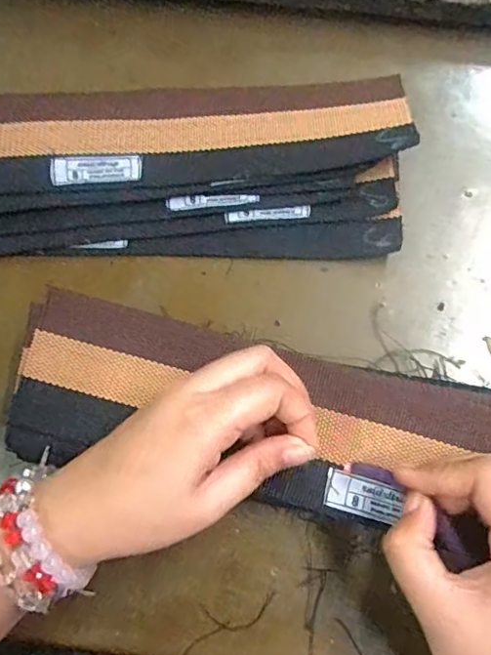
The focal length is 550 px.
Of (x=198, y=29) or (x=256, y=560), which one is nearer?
(x=256, y=560)

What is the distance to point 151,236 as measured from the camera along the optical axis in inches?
13.78

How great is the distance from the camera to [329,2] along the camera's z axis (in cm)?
37.2

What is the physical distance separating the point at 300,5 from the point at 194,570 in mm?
361

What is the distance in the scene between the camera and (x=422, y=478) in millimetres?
239

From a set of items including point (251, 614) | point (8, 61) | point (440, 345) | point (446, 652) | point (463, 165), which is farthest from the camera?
point (8, 61)

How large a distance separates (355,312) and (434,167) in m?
0.11

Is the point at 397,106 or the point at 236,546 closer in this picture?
the point at 236,546

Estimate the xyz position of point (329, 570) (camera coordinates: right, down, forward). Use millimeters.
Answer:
(45, 131, 289)

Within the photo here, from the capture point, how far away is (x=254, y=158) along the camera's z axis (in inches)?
13.75

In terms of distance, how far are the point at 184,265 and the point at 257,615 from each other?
0.678 feet

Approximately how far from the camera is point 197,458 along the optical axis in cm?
22.7

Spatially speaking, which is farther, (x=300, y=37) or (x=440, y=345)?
(x=300, y=37)

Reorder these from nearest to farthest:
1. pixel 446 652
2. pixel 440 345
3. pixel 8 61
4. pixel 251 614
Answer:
pixel 446 652 → pixel 251 614 → pixel 440 345 → pixel 8 61

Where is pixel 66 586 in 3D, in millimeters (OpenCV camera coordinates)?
(-77, 112, 234)

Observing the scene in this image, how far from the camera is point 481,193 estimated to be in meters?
0.35

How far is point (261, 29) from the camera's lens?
0.38m

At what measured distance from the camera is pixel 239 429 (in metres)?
0.23

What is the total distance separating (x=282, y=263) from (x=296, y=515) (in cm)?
15.1

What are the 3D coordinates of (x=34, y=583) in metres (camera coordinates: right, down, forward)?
(-0.088, 0.107, 0.228)

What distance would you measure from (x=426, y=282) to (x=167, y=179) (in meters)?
0.17

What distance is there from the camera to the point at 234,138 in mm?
356

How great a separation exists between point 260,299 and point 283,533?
5.40 inches
